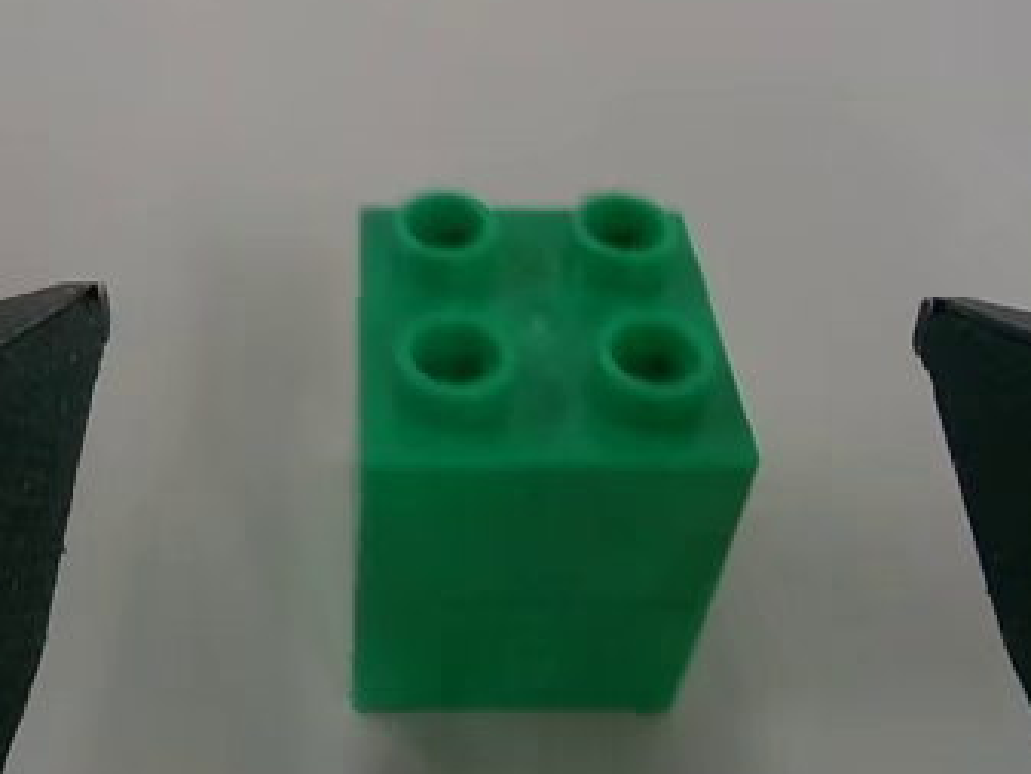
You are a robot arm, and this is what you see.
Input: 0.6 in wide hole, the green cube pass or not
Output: no
